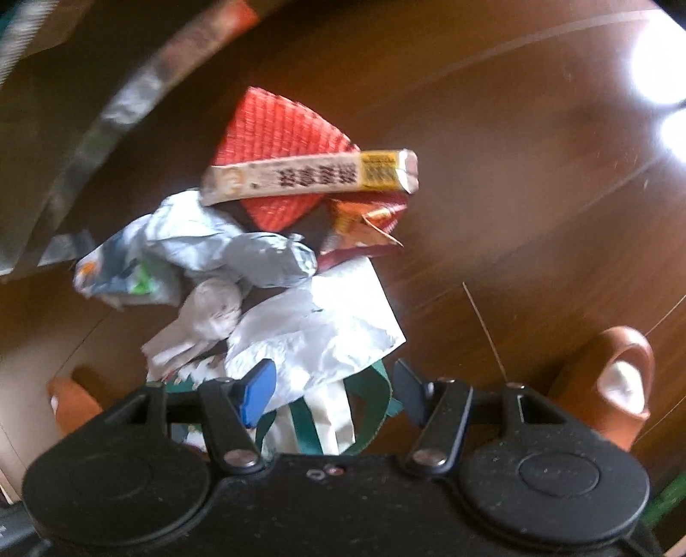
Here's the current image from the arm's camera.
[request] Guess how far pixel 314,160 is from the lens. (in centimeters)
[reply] ~20.6 centimetres.
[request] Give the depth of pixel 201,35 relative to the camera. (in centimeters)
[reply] ~13.3 centimetres.
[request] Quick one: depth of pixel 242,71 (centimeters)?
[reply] ~20.6 centimetres.
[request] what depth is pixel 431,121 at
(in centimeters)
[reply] ~20.0 centimetres.
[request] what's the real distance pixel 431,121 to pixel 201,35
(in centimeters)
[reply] ~16.7 centimetres.
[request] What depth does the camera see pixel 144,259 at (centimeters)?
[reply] ~22.3 centimetres.
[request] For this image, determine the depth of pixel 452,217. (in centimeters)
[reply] ~21.4 centimetres.
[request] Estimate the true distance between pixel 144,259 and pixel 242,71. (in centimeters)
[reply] ~17.3 centimetres.
